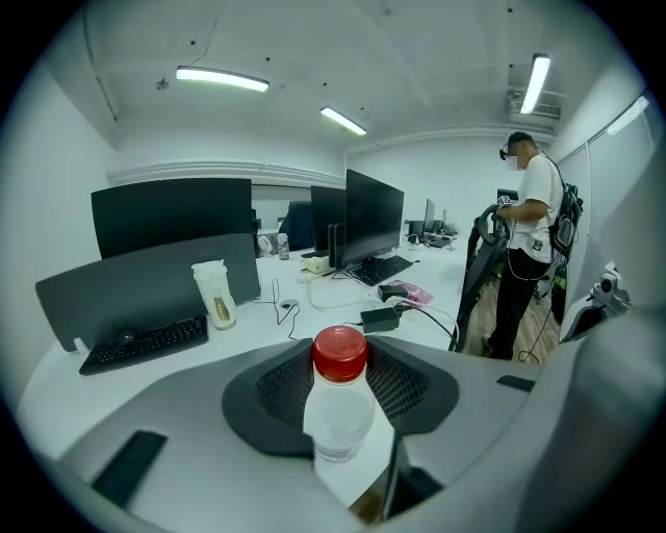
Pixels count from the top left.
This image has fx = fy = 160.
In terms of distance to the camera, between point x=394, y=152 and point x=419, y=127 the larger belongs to point x=394, y=152.
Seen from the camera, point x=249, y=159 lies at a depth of 8 feet.
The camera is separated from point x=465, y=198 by 8 feet.
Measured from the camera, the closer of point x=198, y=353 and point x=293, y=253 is point x=198, y=353.
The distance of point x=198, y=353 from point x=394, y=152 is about 15 feet.
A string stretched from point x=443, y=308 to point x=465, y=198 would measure 11 feet.
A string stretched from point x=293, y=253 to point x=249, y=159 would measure 8 feet.
